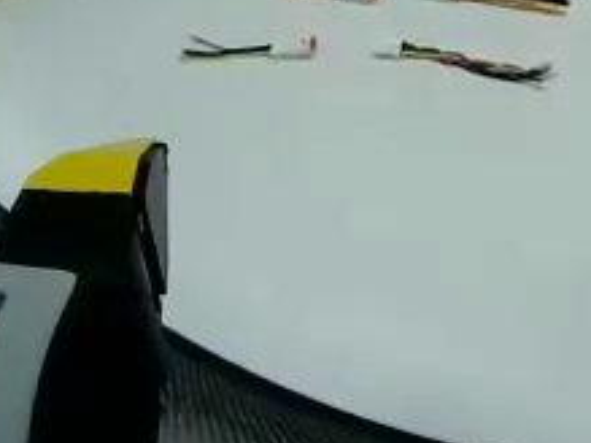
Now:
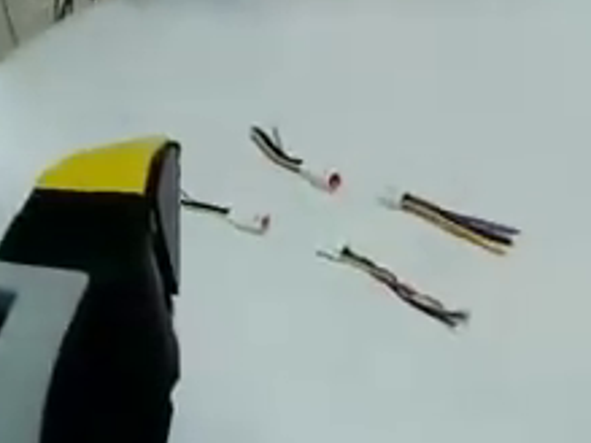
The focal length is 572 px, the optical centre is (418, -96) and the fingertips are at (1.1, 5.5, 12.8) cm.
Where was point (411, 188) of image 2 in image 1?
out of view
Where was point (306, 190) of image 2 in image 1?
[346, 7]
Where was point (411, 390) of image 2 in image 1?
[513, 155]
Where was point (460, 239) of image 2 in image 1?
[516, 9]
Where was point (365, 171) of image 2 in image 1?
out of view
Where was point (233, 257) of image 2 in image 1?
[283, 84]
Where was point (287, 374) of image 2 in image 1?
[375, 175]
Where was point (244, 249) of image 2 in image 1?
[293, 74]
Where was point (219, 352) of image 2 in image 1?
[295, 177]
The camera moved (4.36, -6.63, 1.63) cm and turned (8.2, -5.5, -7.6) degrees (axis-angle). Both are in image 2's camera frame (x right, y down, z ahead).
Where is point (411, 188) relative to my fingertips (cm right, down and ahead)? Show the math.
Same point in image 1: out of view, so can't triangulate
Depth by eye ≈ 29.1 cm
Right of the camera ≈ -0.4 cm
Down from the camera ≈ 15.8 cm
Offset = (right, down, depth) - fingertips = (-0.4, 15.8, 29.1) - (1.1, 5.5, 12.8) = (-1.5, 10.3, 16.3) cm
Would the fingertips close on that exact spot? no
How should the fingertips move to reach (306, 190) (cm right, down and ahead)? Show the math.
Same point in image 1: (346, 7)
Lens distortion: too large to triangulate
Depth by eye ≈ 30.4 cm
Right of the camera ≈ -6.6 cm
Down from the camera ≈ 16.9 cm
Offset = (right, down, depth) - fingertips = (-6.6, 16.9, 30.4) - (1.1, 5.5, 12.8) = (-7.7, 11.4, 17.6) cm
Would the fingertips close on that exact spot? no
